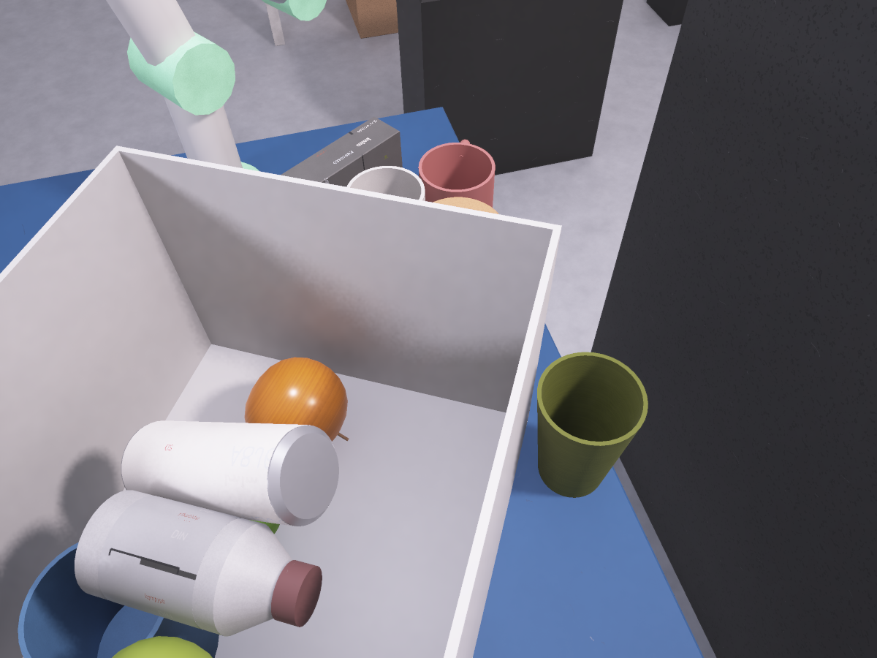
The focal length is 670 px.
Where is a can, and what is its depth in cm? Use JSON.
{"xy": [236, 468], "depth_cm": 35.3}
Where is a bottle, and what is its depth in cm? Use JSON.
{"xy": [193, 565], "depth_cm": 33.3}
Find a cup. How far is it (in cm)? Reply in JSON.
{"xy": [588, 413], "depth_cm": 52.4}
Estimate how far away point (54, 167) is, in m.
2.010
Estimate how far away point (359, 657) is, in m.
0.457
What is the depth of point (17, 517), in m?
0.428
